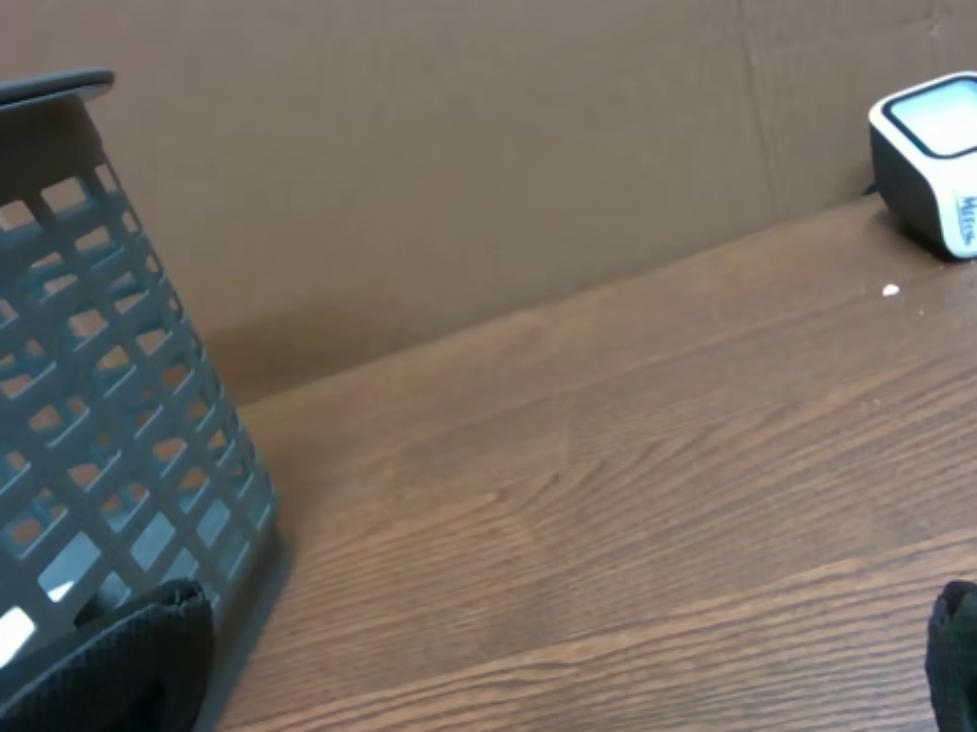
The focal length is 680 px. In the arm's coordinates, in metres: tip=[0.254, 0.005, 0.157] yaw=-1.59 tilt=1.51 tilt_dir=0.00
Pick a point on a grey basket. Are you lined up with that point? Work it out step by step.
Grey basket: pixel (82, 490)
Going straight down, the gripper lands: below the image
Offset right in the image ≈ -0.206 m
Offset up in the image ≈ 0.139 m
Image right, in the arm's axes = (cos(yaw), sin(yaw)) = (cos(-1.59), sin(-1.59)) = (-0.019, -1.000)
Image up, in the arm's axes = (-sin(yaw), cos(yaw)) = (1.000, -0.019)
Move = offset right × image right + offset up × image up = -0.206 × (-0.019, -1.000) + 0.139 × (1.000, -0.019) = (0.143, 0.203) m
Target = tip + move = (0.254, 0.005) + (0.143, 0.203) = (0.397, 0.208) m
Length of the move = √(0.143² + 0.203²) = 0.248 m
Lined up (within 0.02 m)? 0.248 ≥ 0.02, so no
